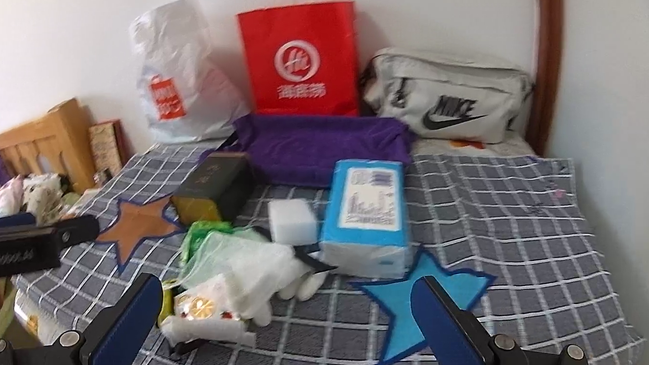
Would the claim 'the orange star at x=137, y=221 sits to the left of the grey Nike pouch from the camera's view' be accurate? Yes
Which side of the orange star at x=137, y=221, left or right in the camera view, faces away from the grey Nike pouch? Left
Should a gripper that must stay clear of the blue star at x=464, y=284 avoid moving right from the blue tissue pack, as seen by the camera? Yes
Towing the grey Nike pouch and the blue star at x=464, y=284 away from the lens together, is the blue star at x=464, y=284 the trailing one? Yes
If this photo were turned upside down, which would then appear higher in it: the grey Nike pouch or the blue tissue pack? The blue tissue pack
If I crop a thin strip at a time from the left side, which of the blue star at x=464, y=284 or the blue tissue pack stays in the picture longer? The blue star
